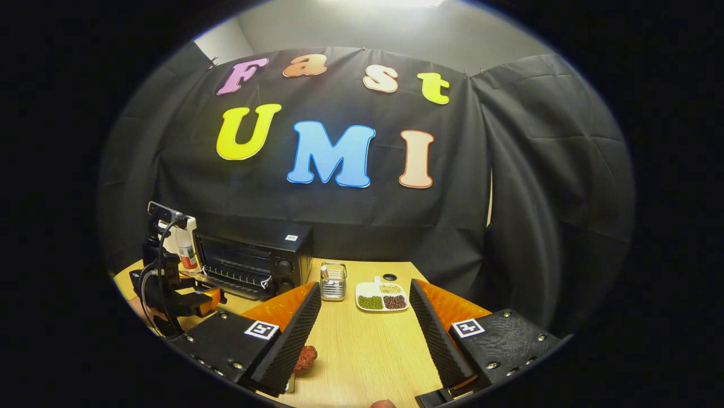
Operator: How far is point column 288, row 141 from me, looking through this camera? Tell me briefly.
Robot: Depth: 66.7 centimetres.
Operator: distance from camera to point column 300, row 237? Tell me briefly.
Robot: Its depth is about 47.1 centimetres.
Operator: How far does point column 298, row 102 lie from the point of view of this shot? Tell me briefly.
Robot: 64.9 centimetres from the camera.
Operator: What is the distance between point column 435, row 174 and point column 298, row 102, measured point to point? Tell me briefly.
Robot: Around 72.6 centimetres, point to point.
Operator: Could you check which is nearer to the camera, point column 435, row 174 or point column 359, row 270? Tell me briefly.
Robot: Point column 359, row 270 is in front.
